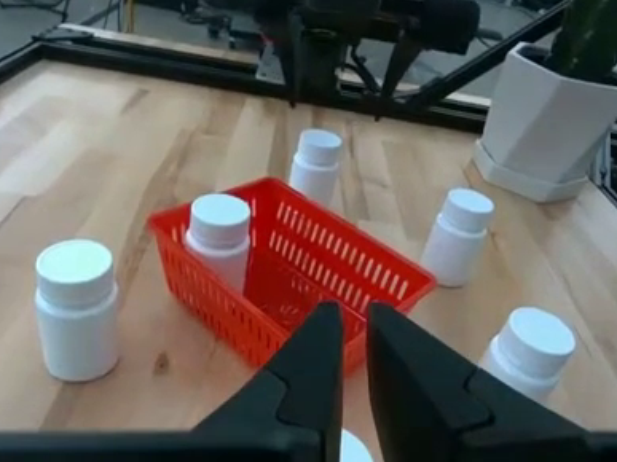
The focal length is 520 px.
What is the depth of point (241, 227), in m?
0.308
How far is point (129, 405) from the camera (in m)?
0.274
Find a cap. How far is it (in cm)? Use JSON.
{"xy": [536, 335], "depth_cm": 27.1}
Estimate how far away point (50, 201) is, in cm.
41.3
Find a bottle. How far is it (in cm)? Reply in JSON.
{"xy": [75, 284], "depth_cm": 24.3}
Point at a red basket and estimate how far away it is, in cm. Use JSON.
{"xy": [316, 260], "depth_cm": 37.5}
